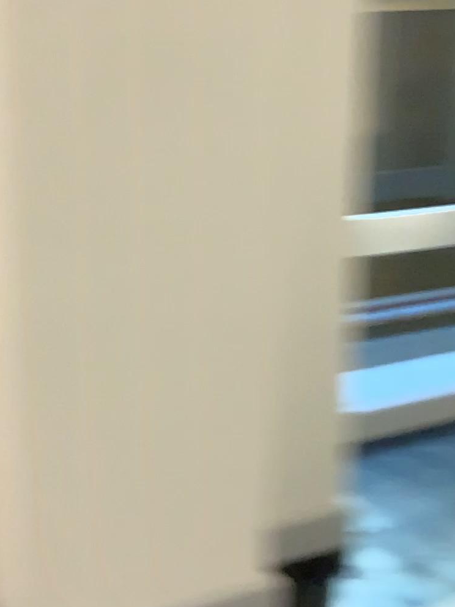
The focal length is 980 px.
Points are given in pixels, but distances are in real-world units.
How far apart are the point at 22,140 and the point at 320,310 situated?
1.20 meters

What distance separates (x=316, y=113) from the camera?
107 inches

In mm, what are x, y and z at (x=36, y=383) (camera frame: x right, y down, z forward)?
(-420, 177, 2141)

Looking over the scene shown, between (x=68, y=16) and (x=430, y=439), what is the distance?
2394 millimetres

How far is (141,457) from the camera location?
2338mm

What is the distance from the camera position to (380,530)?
310 centimetres

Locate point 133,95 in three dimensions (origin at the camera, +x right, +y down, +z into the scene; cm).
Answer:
(-21, -45, 211)

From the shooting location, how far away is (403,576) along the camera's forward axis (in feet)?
9.29

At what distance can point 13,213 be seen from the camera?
202 cm

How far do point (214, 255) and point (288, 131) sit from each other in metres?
0.52

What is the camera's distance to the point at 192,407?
7.81 ft

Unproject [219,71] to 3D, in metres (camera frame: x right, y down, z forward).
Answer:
(-0.02, -0.52, 2.21)

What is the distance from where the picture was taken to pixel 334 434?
317cm

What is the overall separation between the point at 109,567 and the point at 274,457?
2.19 ft

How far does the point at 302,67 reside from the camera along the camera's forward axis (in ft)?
8.68

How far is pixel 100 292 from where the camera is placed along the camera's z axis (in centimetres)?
218
